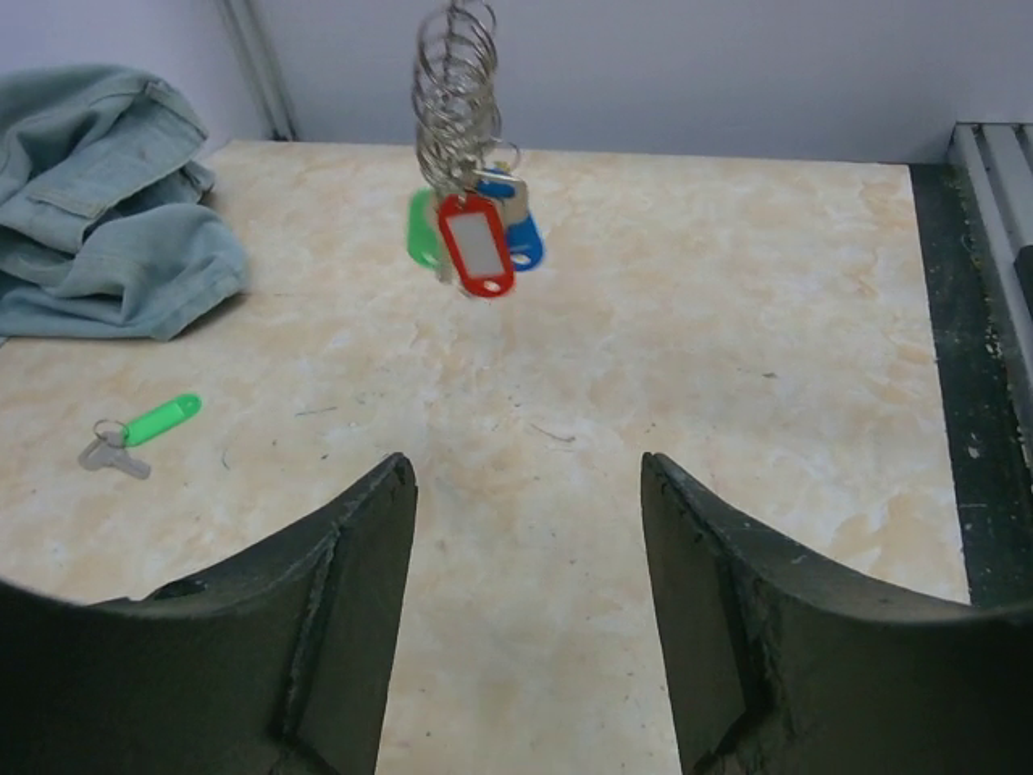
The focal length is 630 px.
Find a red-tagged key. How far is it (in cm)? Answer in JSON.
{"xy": [472, 226], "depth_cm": 22.6}
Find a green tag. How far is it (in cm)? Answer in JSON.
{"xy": [173, 412], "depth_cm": 38.2}
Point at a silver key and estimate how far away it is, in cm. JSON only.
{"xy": [105, 452], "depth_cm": 36.2}
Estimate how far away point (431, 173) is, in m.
0.212
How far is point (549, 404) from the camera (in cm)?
35.4
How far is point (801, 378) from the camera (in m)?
0.347
